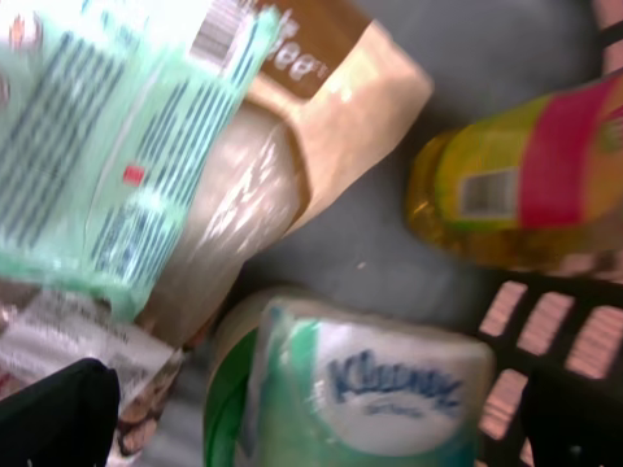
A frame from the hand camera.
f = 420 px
Sideways and up-down adjustment to point the claw at the bottle @ (570, 155) in cm?
Answer:
Right by 7.1 cm and up by 4.1 cm
sideways + vertical offset from gripper axis to the green packet @ (77, 143)
Answer in cm.
Answer:
Left by 6.7 cm and up by 4.3 cm
Can you tell which is nearer the fingertips, the brown bag @ (342, 96) or the tissue pack @ (364, 382)?
Answer:
The tissue pack
